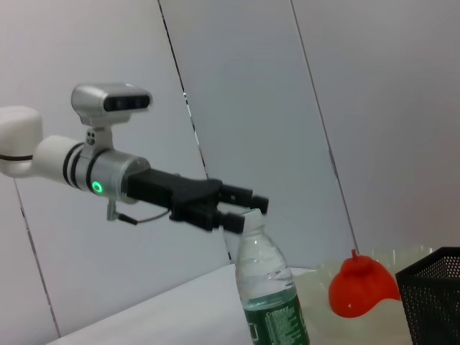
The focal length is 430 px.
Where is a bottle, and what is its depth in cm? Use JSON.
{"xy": [267, 291], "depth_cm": 44.6}
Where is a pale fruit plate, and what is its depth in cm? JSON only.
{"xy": [382, 326], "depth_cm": 46.0}
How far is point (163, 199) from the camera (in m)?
0.47
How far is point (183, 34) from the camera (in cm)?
97.7
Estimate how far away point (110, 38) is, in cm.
96.3
